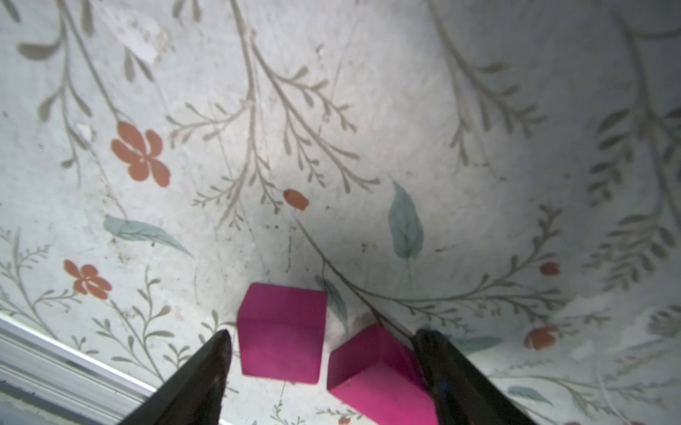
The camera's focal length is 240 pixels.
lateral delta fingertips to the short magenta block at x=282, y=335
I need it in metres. left: 0.017 metres
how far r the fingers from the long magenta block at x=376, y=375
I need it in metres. 0.019 metres
